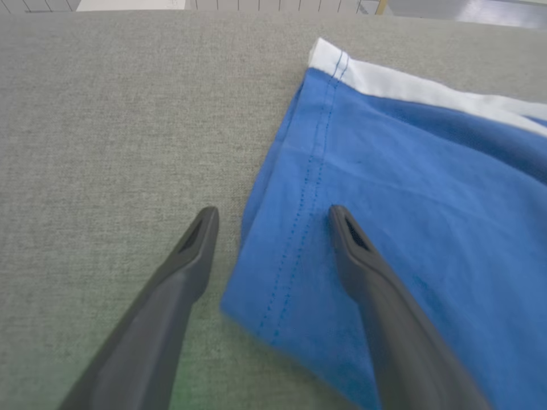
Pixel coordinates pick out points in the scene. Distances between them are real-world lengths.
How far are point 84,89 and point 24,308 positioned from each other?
0.115 meters

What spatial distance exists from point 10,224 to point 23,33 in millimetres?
149

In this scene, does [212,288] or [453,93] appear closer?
[212,288]

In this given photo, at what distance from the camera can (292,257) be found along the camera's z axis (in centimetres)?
10.9

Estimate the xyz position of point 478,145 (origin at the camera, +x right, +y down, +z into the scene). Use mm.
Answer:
(102, -30, 139)

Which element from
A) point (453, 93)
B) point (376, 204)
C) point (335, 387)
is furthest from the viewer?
point (453, 93)

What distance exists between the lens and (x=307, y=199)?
0.119 m

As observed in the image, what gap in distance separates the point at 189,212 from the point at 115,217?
0.031 metres

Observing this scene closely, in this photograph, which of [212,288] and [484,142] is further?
[484,142]

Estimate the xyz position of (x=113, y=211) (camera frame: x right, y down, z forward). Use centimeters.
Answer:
(-6.8, 0.3, 11.5)

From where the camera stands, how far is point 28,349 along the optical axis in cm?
9.1

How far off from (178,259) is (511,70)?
0.829ft

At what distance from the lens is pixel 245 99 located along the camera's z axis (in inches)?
5.96

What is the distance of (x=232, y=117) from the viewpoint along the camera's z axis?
14.4 cm

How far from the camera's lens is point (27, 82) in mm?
145

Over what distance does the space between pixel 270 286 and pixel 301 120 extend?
8.3 cm

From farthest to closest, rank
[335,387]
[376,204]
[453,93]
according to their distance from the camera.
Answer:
[453,93]
[376,204]
[335,387]

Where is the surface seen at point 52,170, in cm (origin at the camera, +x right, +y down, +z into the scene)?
(-10.2, -1.6, 12.1)

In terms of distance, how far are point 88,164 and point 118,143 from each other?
1.7cm

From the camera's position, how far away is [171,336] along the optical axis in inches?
2.58

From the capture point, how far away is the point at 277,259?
0.357ft

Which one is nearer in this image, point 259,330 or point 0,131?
point 259,330

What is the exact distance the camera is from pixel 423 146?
138 mm
